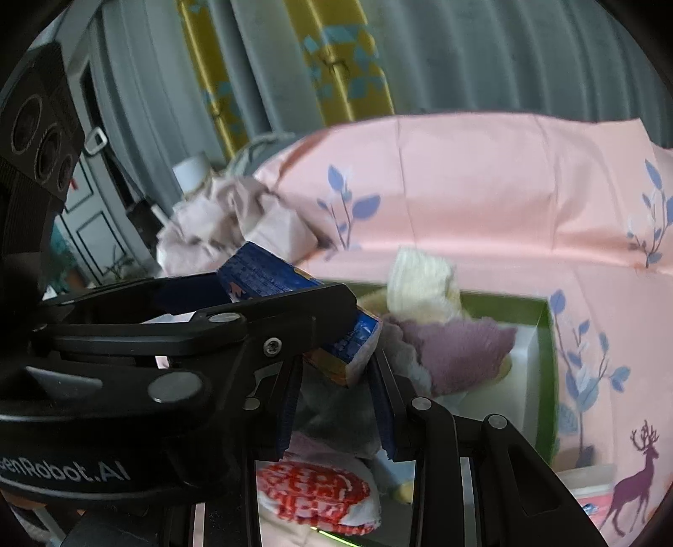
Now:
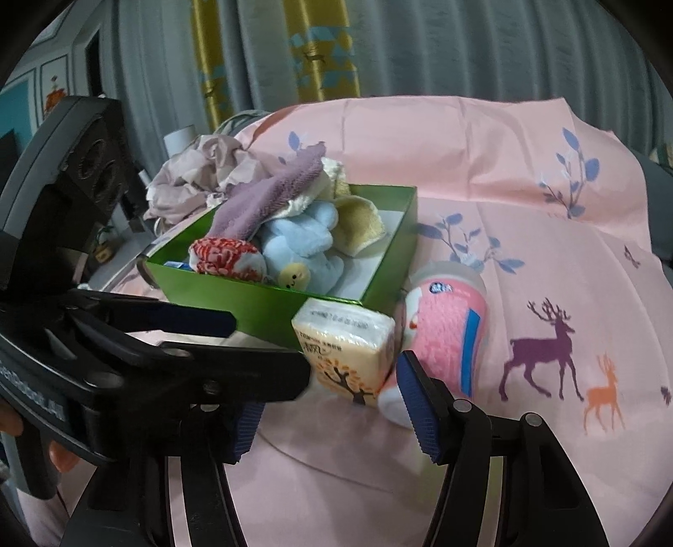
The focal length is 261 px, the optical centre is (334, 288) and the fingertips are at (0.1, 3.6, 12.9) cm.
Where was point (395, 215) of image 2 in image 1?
[523, 331]
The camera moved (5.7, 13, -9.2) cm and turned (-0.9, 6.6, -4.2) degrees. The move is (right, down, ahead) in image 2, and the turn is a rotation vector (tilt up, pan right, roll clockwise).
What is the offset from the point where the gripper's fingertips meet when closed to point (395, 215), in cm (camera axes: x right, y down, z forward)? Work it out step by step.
Match in image 1: (523, 331)
Lens distortion: too large to triangulate
Estimated depth ≈ 29.7 cm
Right of the camera ≈ 7.3 cm
Down from the camera ≈ -8.7 cm
From the fingertips = (right, down, depth) − fingertips = (7.3, -8.7, 29.7) − (0.1, 3.6, 12.9) = (7.2, -12.3, 16.8) cm
Would the fingertips close on that exact spot? no
